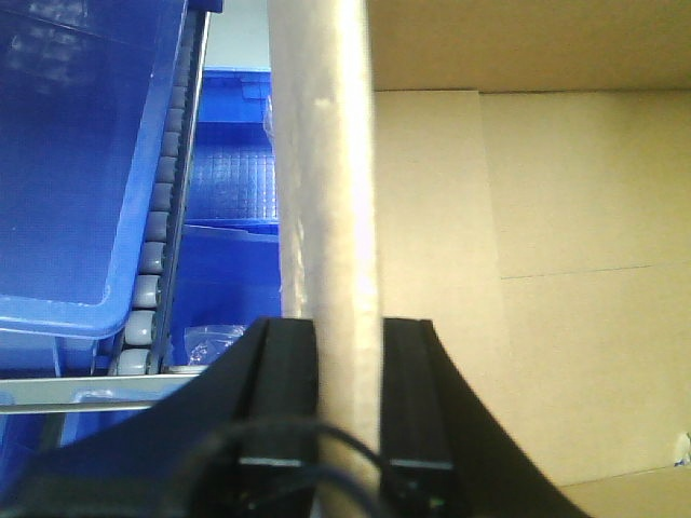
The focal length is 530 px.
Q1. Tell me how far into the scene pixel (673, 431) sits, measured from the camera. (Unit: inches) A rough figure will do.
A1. 14

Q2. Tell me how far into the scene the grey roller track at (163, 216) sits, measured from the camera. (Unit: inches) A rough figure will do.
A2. 21

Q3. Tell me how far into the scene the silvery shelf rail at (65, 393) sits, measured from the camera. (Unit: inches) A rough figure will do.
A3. 17

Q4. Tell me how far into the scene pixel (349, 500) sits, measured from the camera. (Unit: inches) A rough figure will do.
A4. 3

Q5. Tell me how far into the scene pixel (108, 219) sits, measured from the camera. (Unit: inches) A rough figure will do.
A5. 21

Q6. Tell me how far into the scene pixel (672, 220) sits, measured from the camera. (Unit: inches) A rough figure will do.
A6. 15

